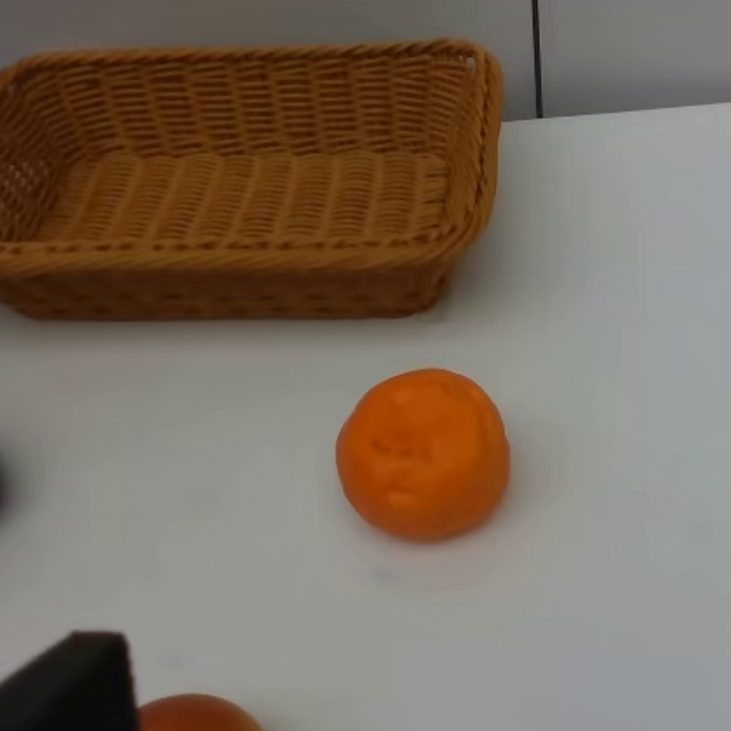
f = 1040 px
Input: For this frame, decide whether the end effector is aligned with the orange near 422,449 to within 4.6 centimetres.
Output: No
Input: Along the tool's pointing axis, how far past the tip is the orange near 422,449? A rough figure will do.
Output: 28 centimetres
